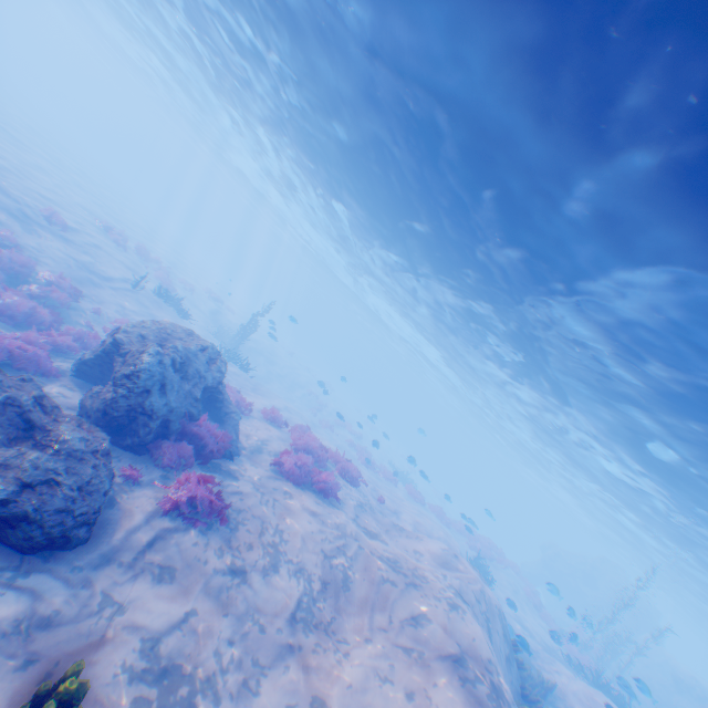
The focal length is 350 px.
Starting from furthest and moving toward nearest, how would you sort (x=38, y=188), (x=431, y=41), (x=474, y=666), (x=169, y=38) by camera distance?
(x=169, y=38) > (x=38, y=188) > (x=431, y=41) > (x=474, y=666)

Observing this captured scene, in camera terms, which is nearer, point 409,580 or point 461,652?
point 461,652

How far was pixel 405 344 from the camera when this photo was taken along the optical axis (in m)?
53.2

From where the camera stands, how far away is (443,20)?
8.34 metres

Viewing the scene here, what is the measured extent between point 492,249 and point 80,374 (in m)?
14.9

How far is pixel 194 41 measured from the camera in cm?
2212

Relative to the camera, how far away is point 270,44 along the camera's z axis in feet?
50.2

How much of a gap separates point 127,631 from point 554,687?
1759cm

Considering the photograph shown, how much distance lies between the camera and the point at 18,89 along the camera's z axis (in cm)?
4606

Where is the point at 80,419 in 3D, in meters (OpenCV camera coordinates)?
(-5.43, 1.31, 7.02)

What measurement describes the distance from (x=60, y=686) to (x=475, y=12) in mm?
12970

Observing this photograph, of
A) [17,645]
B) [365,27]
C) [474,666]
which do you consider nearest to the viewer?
[17,645]

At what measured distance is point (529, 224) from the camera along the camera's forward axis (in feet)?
37.8

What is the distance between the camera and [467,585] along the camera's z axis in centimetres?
1106

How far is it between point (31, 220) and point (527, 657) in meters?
29.6

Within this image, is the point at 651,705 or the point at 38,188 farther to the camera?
the point at 651,705

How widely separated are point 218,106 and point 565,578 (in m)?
59.2

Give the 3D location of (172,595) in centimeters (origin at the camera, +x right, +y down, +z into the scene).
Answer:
(-297, 394, 577)

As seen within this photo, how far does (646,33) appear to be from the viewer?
19.0 ft

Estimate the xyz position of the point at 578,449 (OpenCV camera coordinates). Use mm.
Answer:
(17066, 7290, 26969)

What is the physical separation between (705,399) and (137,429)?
1682 cm

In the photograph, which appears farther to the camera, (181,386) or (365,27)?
(365,27)

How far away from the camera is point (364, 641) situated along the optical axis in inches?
281
